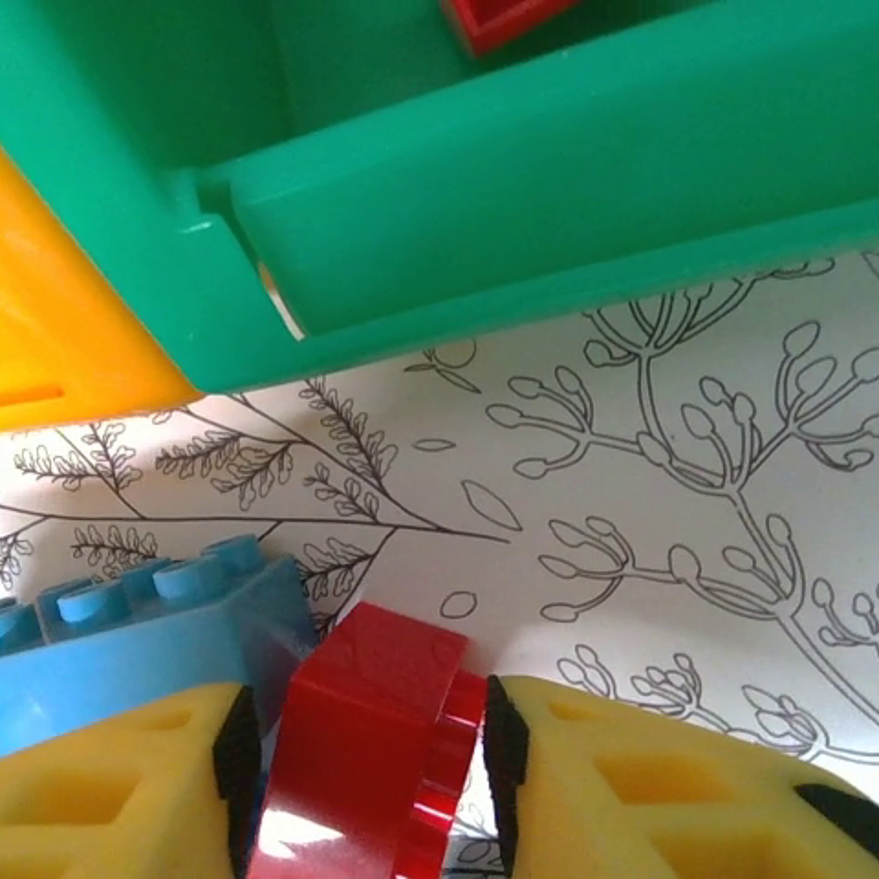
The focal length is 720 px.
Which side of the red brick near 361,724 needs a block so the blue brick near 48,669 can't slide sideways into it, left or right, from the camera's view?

Left.

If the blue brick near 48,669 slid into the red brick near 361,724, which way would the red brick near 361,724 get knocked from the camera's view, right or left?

Right.

